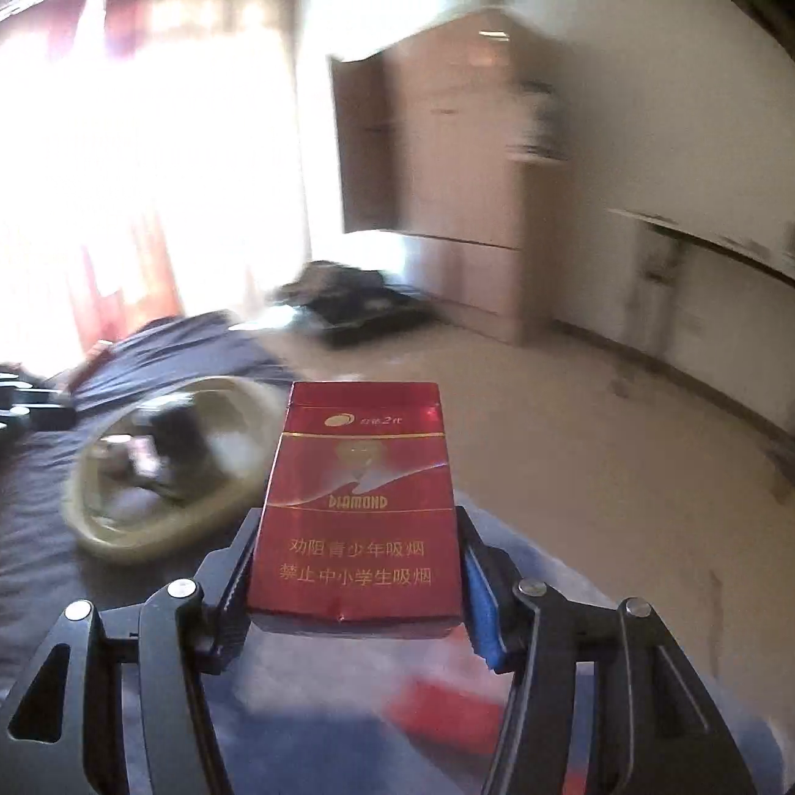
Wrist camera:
[request] I'm curious how wide the red box is.
(1) 0.076 meters
(2) 0.053 meters
(3) 0.026 meters
(4) 0.037 meters
[reply] (2) 0.053 meters
